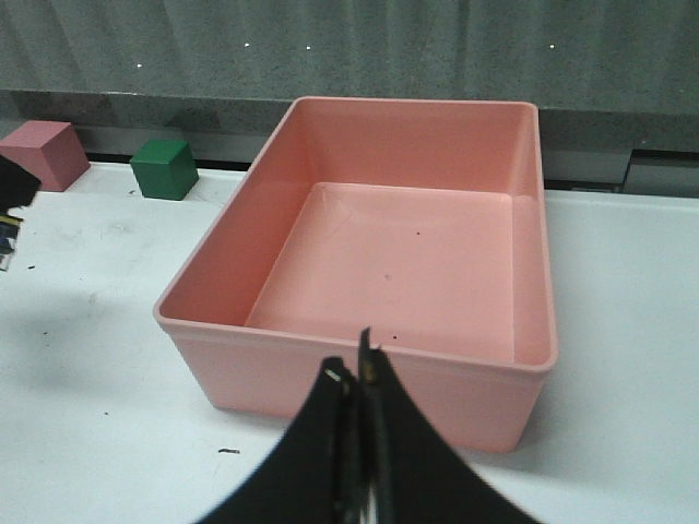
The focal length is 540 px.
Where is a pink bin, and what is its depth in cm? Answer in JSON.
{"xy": [387, 215], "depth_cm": 56.0}
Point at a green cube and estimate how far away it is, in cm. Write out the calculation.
Pixel: (164, 166)
Edges: (154, 140), (174, 199)
Apparent span = sqrt((174 - 154)^2 + (199 - 140)^2) = 62 px
Actual span ≈ 7.2 cm
Depth = focal length * actual span / apparent span = 540 * 7.2 / 62 = 62.7 cm
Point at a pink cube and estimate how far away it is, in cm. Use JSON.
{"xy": [47, 147], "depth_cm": 61.5}
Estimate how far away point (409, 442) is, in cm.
7.9
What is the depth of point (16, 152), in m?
0.61
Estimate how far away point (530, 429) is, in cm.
36.8
